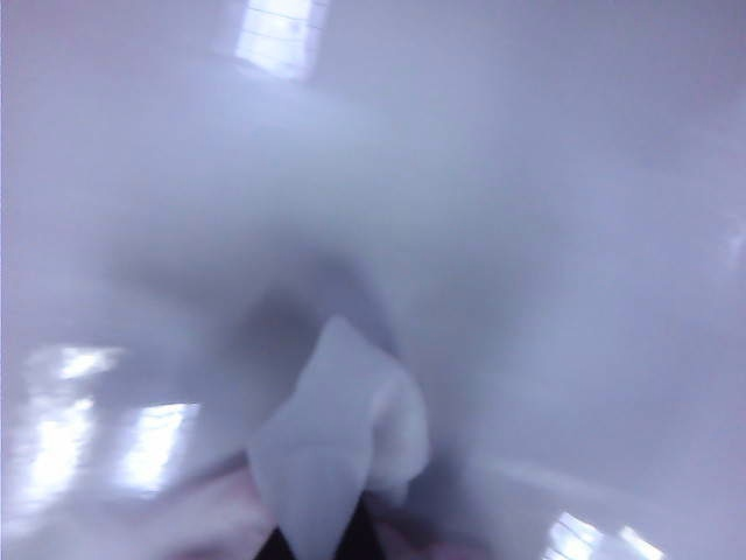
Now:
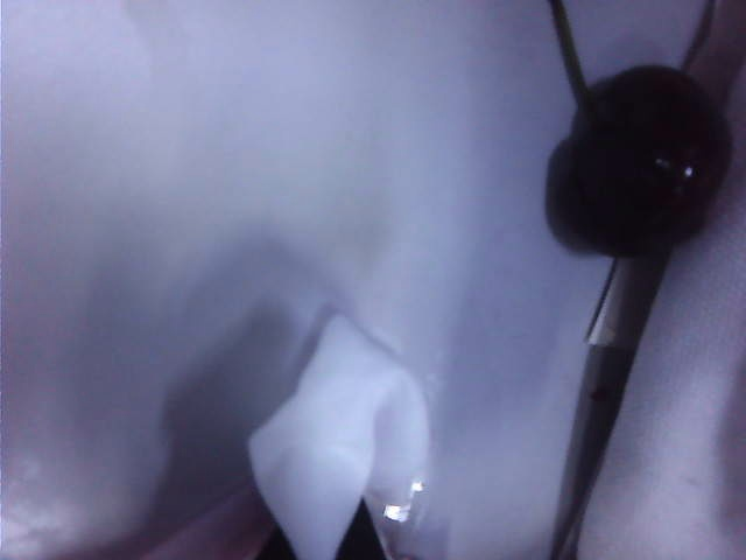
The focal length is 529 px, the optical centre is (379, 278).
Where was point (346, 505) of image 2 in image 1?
moved
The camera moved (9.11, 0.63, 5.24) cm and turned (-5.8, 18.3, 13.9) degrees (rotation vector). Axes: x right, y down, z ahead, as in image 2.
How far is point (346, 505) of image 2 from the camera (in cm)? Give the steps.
Match in image 1: it moved, so can't triangulate
Depth ≈ 8.9 cm
